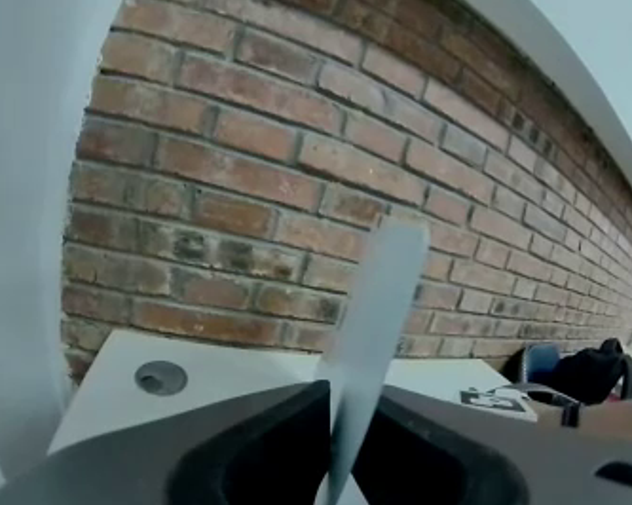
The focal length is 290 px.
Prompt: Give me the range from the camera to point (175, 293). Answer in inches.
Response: 15.9 inches from the camera.

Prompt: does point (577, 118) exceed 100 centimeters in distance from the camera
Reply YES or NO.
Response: NO

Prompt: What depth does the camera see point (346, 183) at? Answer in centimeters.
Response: About 43.4 centimeters from the camera.

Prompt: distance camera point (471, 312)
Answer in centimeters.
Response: Its depth is about 59.9 centimeters.

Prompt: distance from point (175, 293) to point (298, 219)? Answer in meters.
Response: Estimated: 0.216 meters.

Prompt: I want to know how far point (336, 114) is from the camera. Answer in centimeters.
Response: That's 40.1 centimeters.

